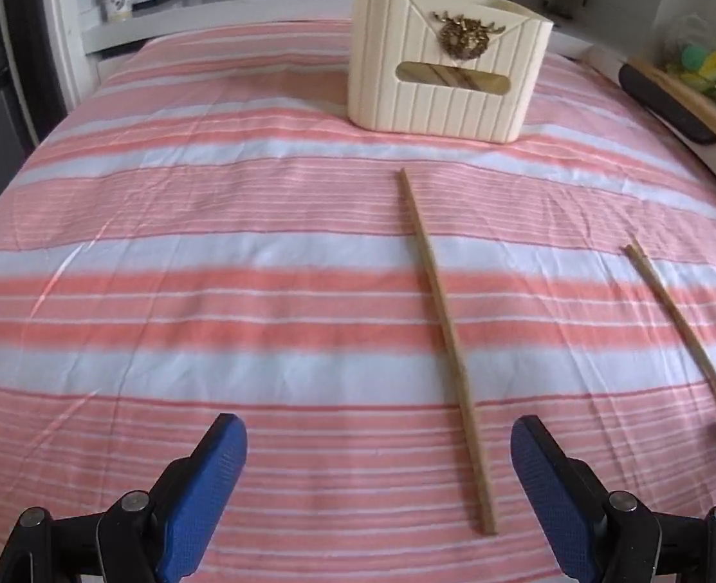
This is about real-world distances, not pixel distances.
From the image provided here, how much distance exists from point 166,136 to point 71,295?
17.8 cm

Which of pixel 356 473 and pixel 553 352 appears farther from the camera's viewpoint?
pixel 553 352

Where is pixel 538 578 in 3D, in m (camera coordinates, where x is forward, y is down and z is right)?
(0.116, 0.113, 0.071)

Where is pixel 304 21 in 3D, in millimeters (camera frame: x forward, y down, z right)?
(584, -480, -99)

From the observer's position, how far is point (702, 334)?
0.206 m

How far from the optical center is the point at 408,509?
0.137 m

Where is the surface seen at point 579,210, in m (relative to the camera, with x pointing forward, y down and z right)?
(0.276, -0.067, 0.174)

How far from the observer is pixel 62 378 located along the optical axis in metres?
0.159

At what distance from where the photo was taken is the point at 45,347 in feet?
0.554

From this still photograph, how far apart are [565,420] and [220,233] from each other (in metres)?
0.215

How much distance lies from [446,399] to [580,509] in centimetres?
10.7

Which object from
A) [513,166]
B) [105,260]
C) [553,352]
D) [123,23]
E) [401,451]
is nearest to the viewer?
[401,451]

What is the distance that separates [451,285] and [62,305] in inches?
8.96

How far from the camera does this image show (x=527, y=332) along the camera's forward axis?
0.638ft

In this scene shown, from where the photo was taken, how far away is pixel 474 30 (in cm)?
24.8

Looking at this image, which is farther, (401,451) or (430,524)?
(401,451)

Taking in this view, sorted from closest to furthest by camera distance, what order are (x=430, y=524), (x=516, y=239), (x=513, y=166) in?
1. (x=430, y=524)
2. (x=516, y=239)
3. (x=513, y=166)

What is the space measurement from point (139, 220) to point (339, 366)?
0.558 ft

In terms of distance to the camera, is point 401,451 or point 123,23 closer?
point 401,451

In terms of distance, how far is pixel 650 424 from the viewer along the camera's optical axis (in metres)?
0.163

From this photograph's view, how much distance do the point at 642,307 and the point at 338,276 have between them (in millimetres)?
200

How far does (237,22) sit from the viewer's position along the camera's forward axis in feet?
1.868

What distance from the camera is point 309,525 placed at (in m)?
0.131
